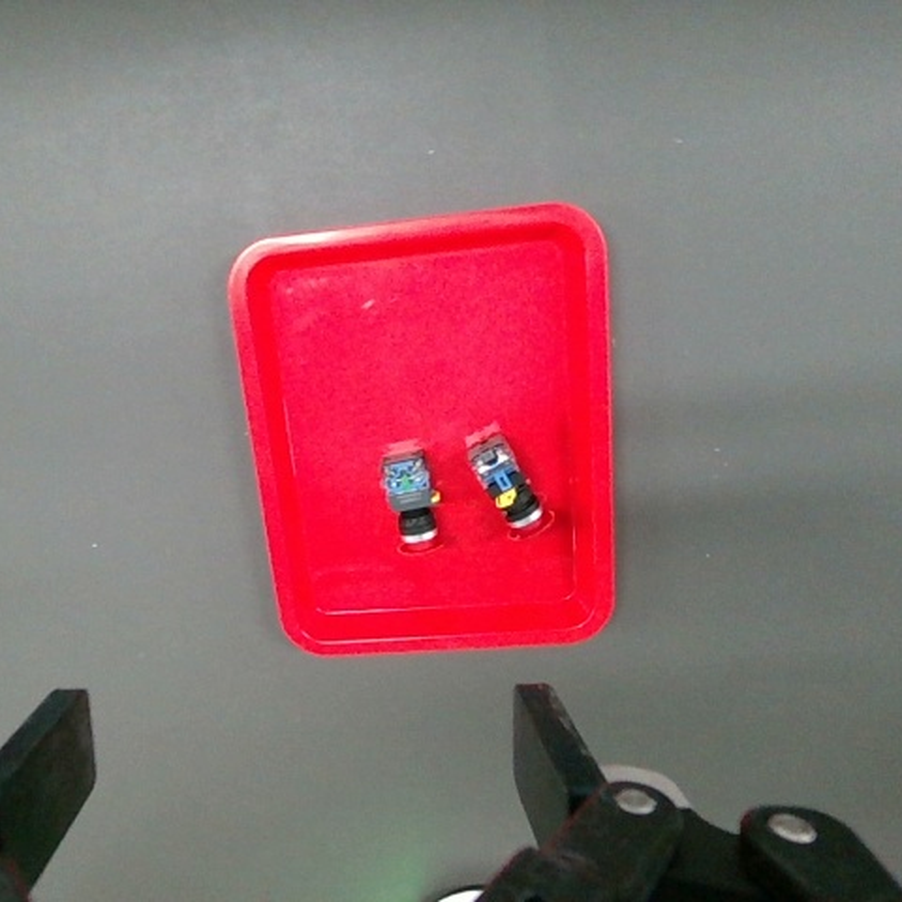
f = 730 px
Along where the gripper points, the separation between its tips and the red tray at (309, 376) is 41.0 centimeters.
In end-effector coordinates, the vertical delta from the gripper's pointing axis to the red tray at (309, 376) is 9.0 centimeters up.
